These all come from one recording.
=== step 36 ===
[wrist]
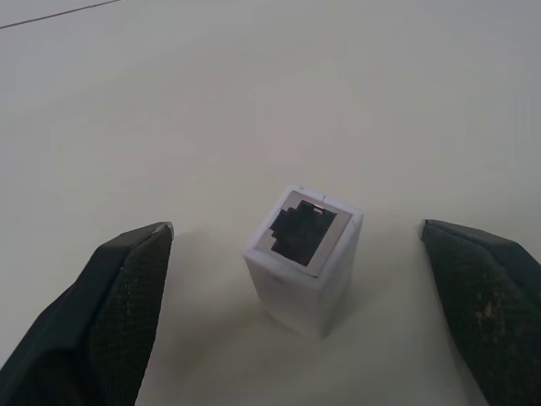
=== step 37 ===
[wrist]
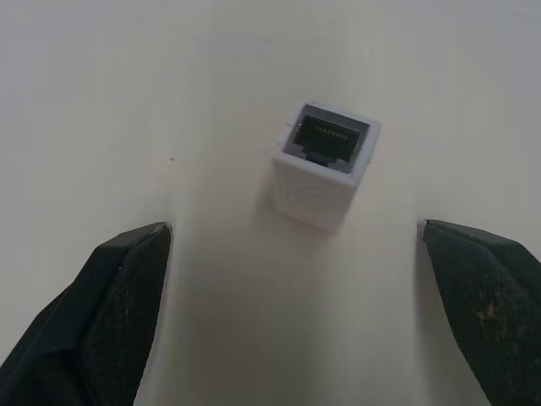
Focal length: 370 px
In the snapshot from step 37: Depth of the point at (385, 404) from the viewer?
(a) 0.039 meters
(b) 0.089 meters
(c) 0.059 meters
(b) 0.089 meters
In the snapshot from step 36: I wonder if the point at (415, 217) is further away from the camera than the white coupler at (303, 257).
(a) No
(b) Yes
(b) Yes
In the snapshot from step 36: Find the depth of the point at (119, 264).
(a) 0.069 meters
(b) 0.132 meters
(a) 0.069 meters
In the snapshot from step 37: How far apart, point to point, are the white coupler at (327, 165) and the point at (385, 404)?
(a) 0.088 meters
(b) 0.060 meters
(b) 0.060 meters
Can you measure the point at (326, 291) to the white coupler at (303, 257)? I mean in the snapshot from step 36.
0.010 meters.
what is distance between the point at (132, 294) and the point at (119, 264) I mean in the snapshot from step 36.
0.007 meters.
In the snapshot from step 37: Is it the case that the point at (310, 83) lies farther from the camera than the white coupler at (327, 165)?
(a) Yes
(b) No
(a) Yes
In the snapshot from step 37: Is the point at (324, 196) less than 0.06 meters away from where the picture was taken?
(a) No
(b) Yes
(a) No
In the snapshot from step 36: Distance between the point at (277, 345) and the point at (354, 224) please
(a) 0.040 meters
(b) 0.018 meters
(a) 0.040 meters
